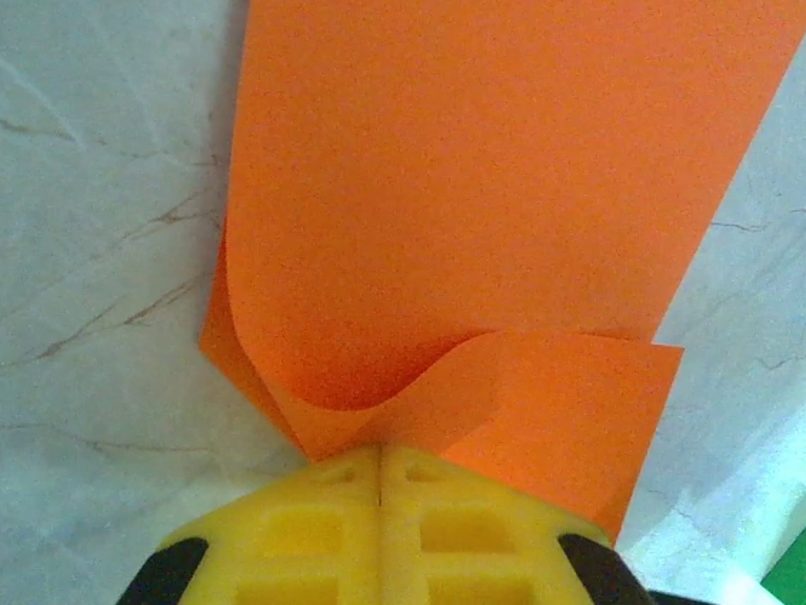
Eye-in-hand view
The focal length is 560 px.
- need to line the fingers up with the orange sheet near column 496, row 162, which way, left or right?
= right
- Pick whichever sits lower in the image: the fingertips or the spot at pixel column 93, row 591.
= the spot at pixel column 93, row 591
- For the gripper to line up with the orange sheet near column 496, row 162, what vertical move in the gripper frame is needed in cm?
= up by 5.1
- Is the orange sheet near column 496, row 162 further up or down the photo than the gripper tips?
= up
